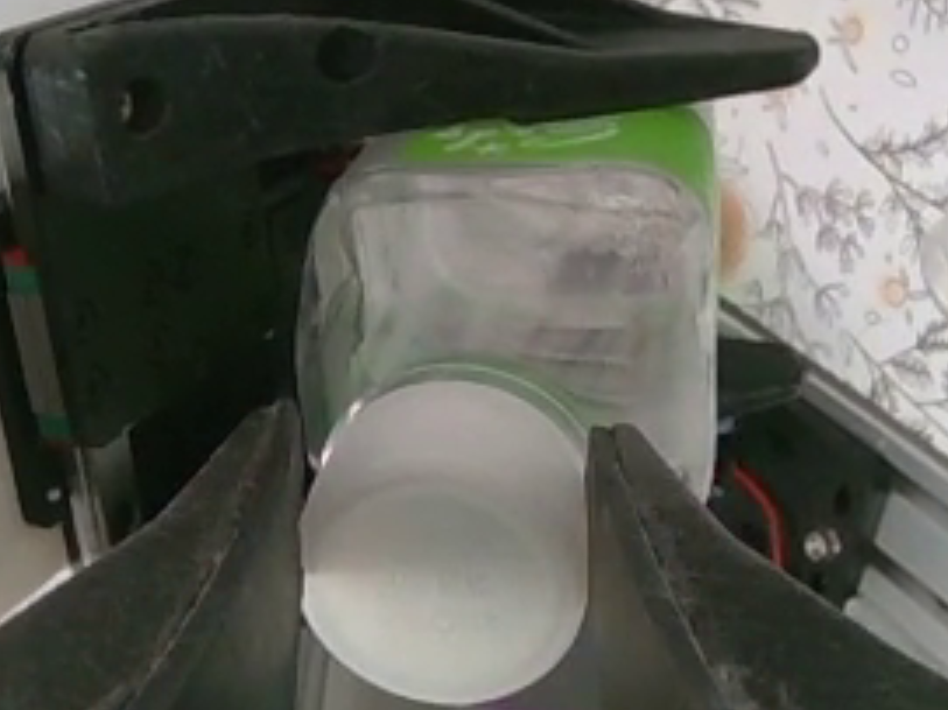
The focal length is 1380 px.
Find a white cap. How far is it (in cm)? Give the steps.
Location: (442, 533)
Edge pixels: (444, 382), (444, 704)
Size in pixels = 704 - 382 = 322 px
Real size: about 3.4 cm
Depth = focal length * real size / size in pixels = 1380 * 3.4 / 322 = 14.6 cm
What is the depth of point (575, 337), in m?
0.178
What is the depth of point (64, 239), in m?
0.190
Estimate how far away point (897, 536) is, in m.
0.462
